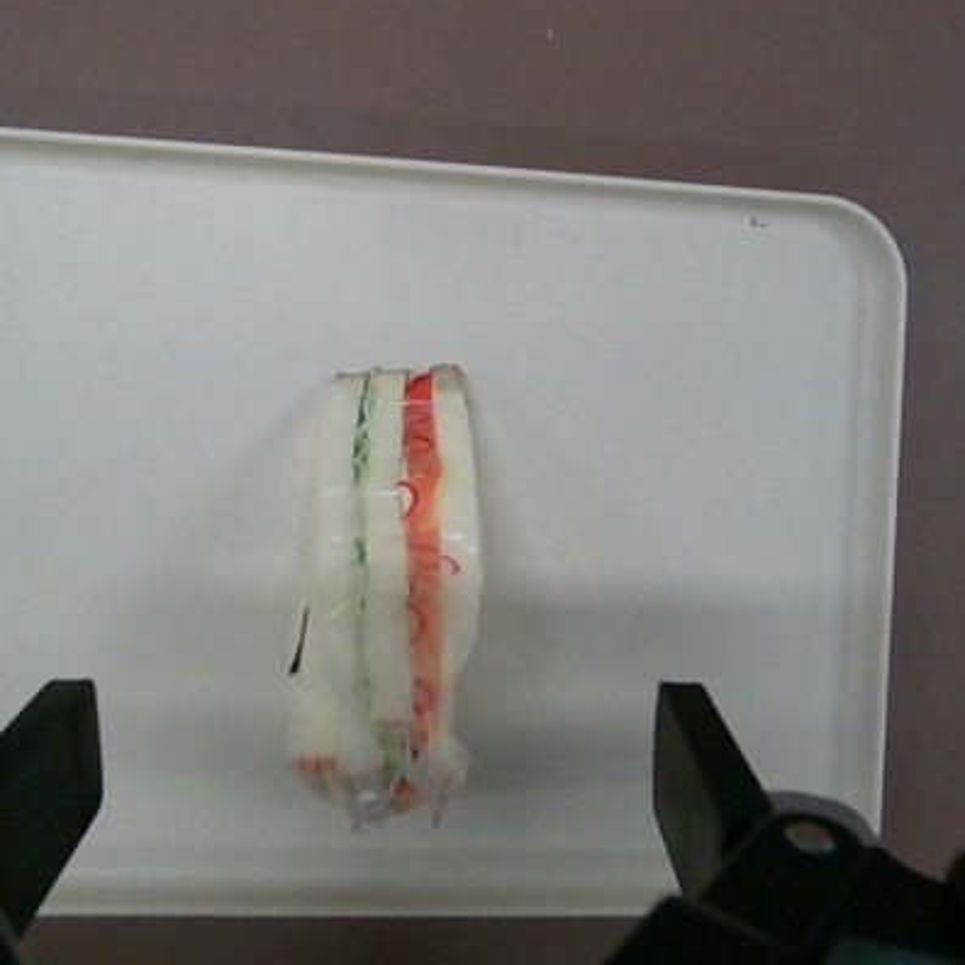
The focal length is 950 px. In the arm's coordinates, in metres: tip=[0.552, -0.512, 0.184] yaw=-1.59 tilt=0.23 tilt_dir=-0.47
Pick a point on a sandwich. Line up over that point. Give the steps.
Sandwich: pixel (386, 586)
Going straight down, the gripper lands at: (371, 583)
Offset right in the picture ≈ 0.004 m
Offset up in the picture ≈ -0.001 m
Picture right, in the arm's axes = (cos(yaw), sin(yaw)) = (cos(-1.59), sin(-1.59)) = (-0.019, -1.000)
Picture up, in the arm's axes = (-sin(yaw), cos(yaw)) = (1.000, -0.019)
Move = offset right × picture right + offset up × picture up = 0.004 × (-0.019, -1.000) + (-0.001) × (1.000, -0.019) = (-0.001, -0.004) m
New position = tip + move = (0.552, -0.512) + (-0.001, -0.004) = (0.551, -0.516) m
Distance to move = √((-0.001)² + (-0.004)²) = 0.004 m
Lined up already (within 0.02 m)? 0.004 < 0.02, so yes
